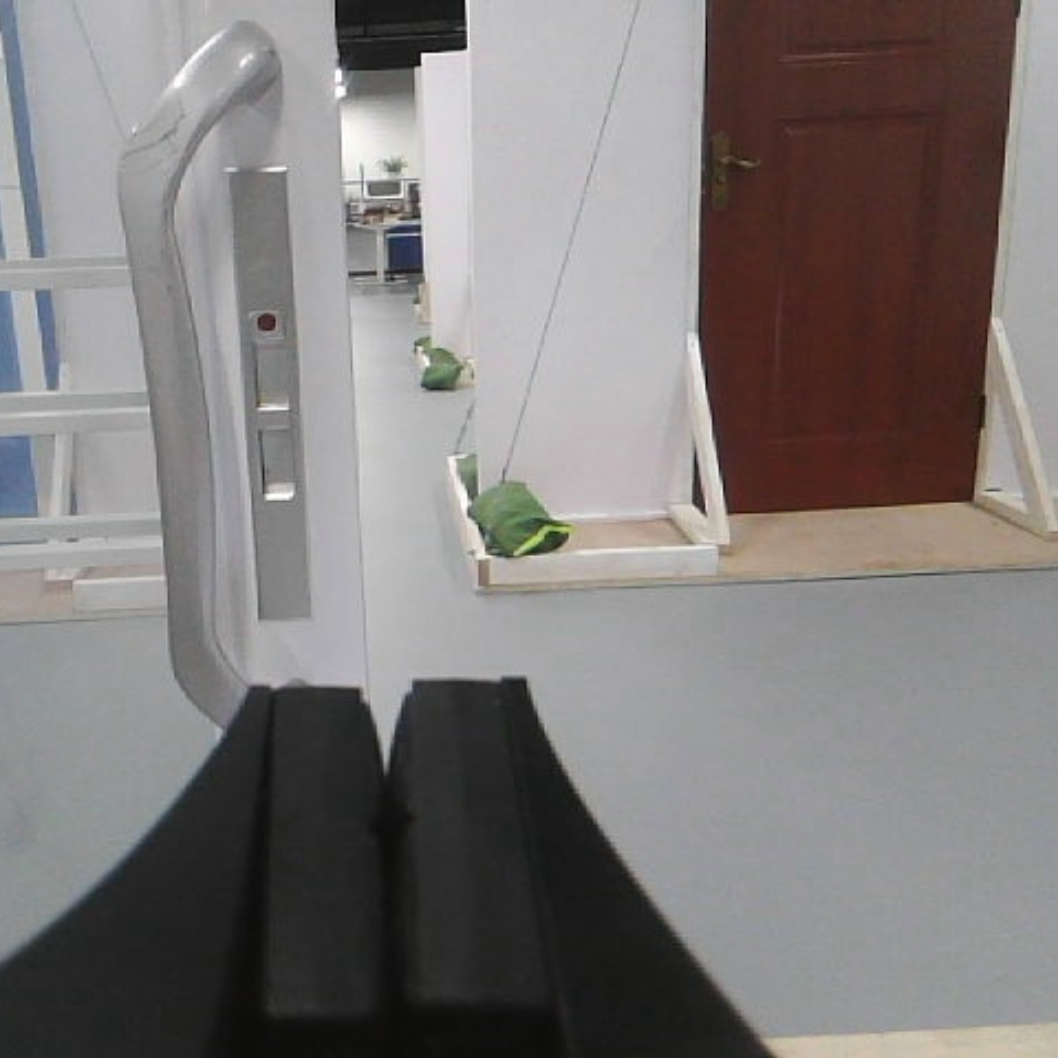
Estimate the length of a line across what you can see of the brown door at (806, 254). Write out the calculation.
Actual size ≈ 77.7 cm
Edge pixels: (702, 252), (993, 259)
Size in pixels = √((993 - 702)² + (259 - 252)²) = 291 px
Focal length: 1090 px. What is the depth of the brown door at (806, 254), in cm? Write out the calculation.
Distance = focal length · actual size / size in pixels = 1090 · 77.7 / 291 = 291.0 cm
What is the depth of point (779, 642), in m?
2.392
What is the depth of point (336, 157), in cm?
48.7
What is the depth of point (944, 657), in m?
2.276
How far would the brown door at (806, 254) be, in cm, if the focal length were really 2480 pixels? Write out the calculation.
Distance = focal length · actual size / size in pixels = 2480 · 77.7 / 291 = 662.2 cm
